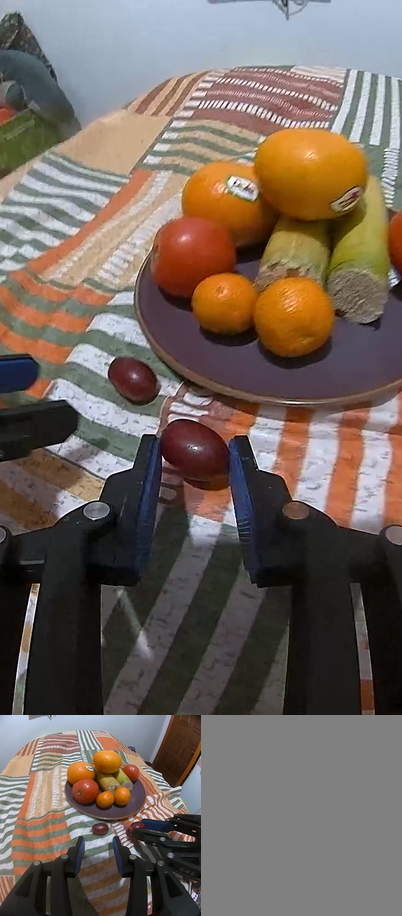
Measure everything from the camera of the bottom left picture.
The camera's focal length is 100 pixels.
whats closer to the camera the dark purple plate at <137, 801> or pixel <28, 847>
Pixel <28, 847>
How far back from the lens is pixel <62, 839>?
Approximately 14.4 cm
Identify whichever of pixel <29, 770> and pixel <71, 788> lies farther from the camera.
Pixel <29, 770>
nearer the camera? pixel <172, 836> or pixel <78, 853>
Pixel <78, 853>
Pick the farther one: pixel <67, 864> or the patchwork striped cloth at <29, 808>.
The patchwork striped cloth at <29, 808>
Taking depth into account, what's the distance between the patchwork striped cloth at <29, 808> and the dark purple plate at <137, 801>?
Approximately 24.7 cm
